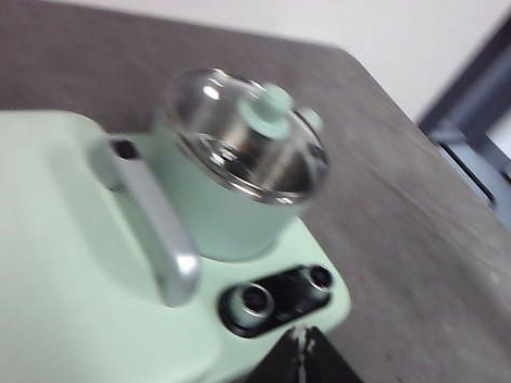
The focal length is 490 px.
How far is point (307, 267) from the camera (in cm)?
47.2
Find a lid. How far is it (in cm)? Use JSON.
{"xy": [239, 126], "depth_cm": 43.0}
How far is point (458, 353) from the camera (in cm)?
62.7
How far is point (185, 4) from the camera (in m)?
0.80
